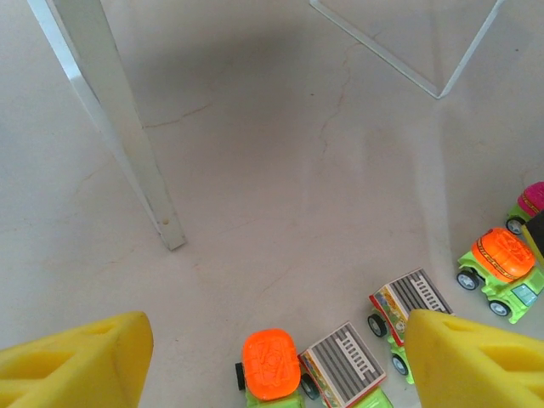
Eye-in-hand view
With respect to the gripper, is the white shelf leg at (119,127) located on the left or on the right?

Left

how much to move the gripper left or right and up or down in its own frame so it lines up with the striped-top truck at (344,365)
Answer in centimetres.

3.1 cm right; 5.9 cm down

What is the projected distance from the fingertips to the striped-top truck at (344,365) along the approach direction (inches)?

1.4 in

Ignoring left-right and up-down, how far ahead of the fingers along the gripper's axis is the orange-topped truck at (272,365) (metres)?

0.033 m

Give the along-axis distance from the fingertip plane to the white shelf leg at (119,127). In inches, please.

2.3 in

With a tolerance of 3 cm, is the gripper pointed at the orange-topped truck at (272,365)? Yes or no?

No

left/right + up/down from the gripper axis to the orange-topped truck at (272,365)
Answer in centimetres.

0.2 cm left; 5.8 cm down

